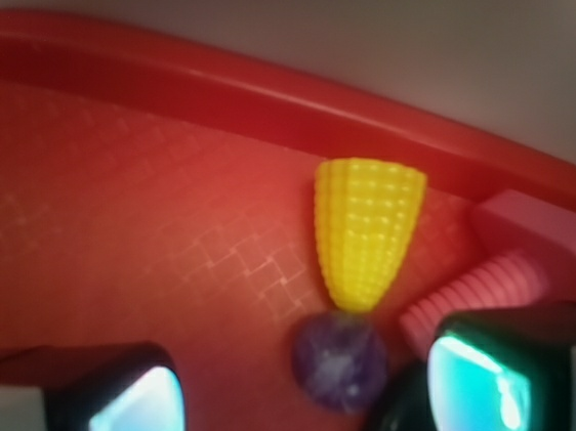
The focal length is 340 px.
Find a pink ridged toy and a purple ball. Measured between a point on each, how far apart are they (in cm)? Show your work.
Pink ridged toy: at (511, 273), depth ≈ 9.6 cm
Purple ball: at (338, 361), depth ≈ 8.4 cm
Offset in the image plane ≈ 5.6 cm
Depth offset = 9.6 − 8.4 = 1.2 cm
Total distance = √(offset in the image plane² + depth offset²) = √(5.6² + 1.2²) = 5.7 cm
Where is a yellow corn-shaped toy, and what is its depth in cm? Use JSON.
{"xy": [365, 227], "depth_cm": 9.1}
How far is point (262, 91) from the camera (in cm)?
9.8
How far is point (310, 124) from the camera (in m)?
0.106
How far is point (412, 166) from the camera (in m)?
0.115
